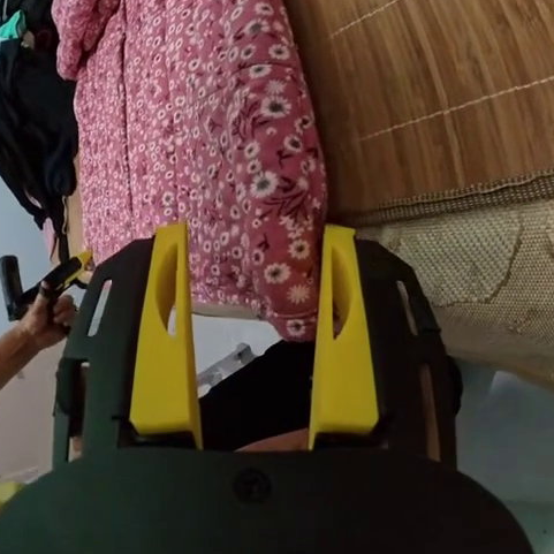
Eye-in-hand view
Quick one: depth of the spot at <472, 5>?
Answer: Approximately 3 inches.
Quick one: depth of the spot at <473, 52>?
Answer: Approximately 4 inches.
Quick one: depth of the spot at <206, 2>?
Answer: Approximately 7 inches.
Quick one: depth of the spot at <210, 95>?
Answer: Approximately 7 inches.
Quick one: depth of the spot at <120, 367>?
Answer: Approximately 3 inches.
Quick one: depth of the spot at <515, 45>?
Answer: Approximately 3 inches.
